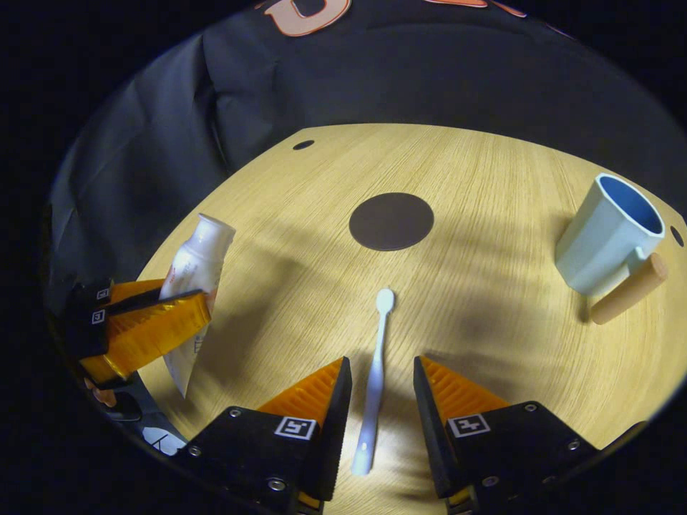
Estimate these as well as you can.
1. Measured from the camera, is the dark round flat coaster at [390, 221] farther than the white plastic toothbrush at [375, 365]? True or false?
True.
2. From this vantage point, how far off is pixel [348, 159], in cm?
~36.4 cm.
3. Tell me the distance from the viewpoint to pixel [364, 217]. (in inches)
~10.0 in.
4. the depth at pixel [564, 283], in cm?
~13.4 cm.
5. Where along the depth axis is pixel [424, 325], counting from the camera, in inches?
~6.3 in.
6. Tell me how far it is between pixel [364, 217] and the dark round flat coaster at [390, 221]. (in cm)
~3.1 cm.
